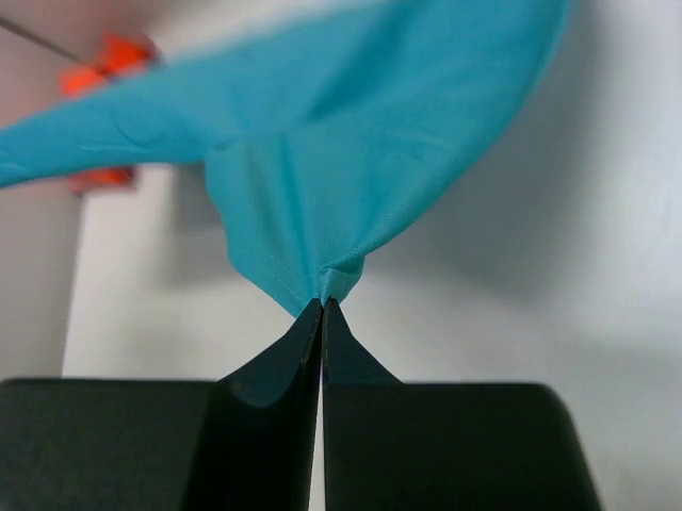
Question: At what distance from the camera does point x=583, y=183 appear? In mm, please. Leave out the unit.
Answer: 286

Question: Which is farther out, point x=80, y=289 or point x=231, y=15?
Answer: point x=80, y=289

Question: Which of point x=63, y=439 and point x=425, y=346 is at the front, depth-wise?
Answer: point x=63, y=439

Question: I'd like the distance from the camera to point x=279, y=330. In mm, please. Leave out the unit.
Answer: 445

Question: How far away from the viewer does point x=369, y=54 sit? In mm, please. Leave out the unit.
Answer: 326

